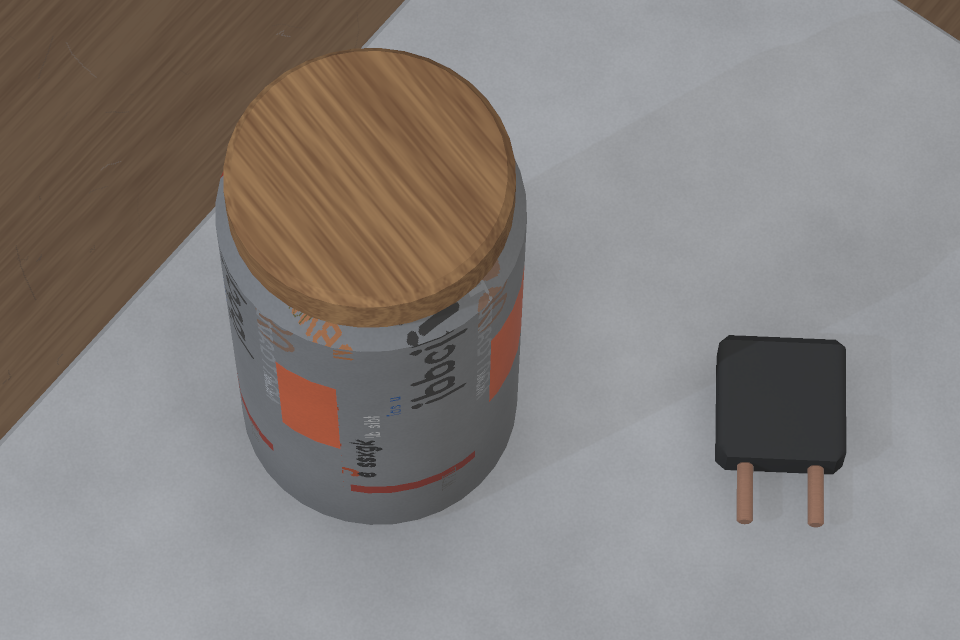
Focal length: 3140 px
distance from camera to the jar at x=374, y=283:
29 inches.
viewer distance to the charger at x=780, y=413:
33 inches.
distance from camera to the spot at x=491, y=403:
32 inches.
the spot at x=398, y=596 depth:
33 inches.
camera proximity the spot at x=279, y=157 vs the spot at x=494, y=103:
The spot at x=279, y=157.
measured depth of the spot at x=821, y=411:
33 inches.
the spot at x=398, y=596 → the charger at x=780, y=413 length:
4 inches.
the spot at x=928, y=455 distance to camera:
34 inches.
